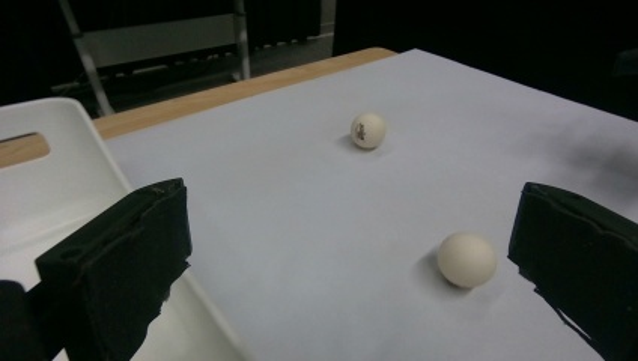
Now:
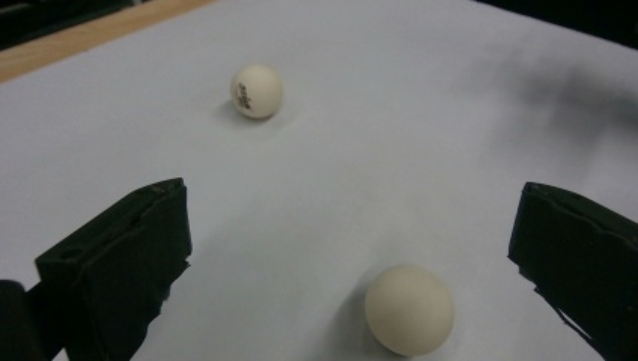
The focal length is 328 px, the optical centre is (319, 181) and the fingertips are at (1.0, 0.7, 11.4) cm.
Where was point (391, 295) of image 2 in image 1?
[454, 243]
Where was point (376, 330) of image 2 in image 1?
[443, 268]
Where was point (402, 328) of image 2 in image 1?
[460, 261]
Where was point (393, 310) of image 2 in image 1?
[452, 252]
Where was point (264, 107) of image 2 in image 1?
[372, 141]
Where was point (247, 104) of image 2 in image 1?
[362, 137]
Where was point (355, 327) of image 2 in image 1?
[427, 273]
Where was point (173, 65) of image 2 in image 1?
[309, 110]
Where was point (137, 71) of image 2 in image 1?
[287, 110]
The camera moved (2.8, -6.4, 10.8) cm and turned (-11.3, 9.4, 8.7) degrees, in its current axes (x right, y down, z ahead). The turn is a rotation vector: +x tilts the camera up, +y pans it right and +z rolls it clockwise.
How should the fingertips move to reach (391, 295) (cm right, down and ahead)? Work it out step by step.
In image 1: (454, 243)
Lens distortion: small
Corrected for the turn = (454, 243) rotated by (11.3, -9.4, -8.7) degrees = (396, 160)
Disparity in y = 160 - 295 = -135 px
Pixels from centre = 160 - 181 = -21 px
Depth = (focal length × move down - pixels from centre × move ahead) / disparity = (328 × (-6.4) - (-21) × 10.8) / (-135) = (-2099.2 - (-226.8)) / (-135) = -1872.4 / (-135) = 13.9 cm
Right of the camera = (x - centre x) × depth / focal length = (391 - 319) × 13.9 / 328 = 3.1 cm
Down from the camera = (y - centre y) × depth / focal length = (295 - 181) × 13.9 / 328 = 4.8 cm
From the fingertips = (right, down, depth) - fingertips = (3.1, 4.8, 13.9) - (1.0, 0.7, 11.4) = (2.1, 4.1, 2.5) cm
Between the fingers? no
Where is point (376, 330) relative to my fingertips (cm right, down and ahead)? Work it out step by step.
In image 1: (443, 268)
Lens distortion: small
Corrected for the turn = (443, 268) rotated by (11.3, -9.4, -8.7) degrees = (388, 185)
Disparity in y = 185 - 330 = -145 px
Pixels from centre = 185 - 181 = 4 px
Depth = (focal length × move down - pixels from centre × move ahead) / disparity = (328 × (-6.4) - 4 × 10.8) / (-145) = (-2099.2 - 43.2) / (-145) = -2142.4 / (-145) = 14.8 cm
Right of the camera = (x - centre x) × depth / focal length = (376 - 319) × 14.8 / 328 = 2.6 cm
Down from the camera = (y - centre y) × depth / focal length = (330 - 181) × 14.8 / 328 = 6.7 cm
From the fingertips = (right, down, depth) - fingertips = (2.6, 6.7, 14.8) - (1.0, 0.7, 11.4) = (1.6, 6.0, 3.4) cm
Between the fingers? no
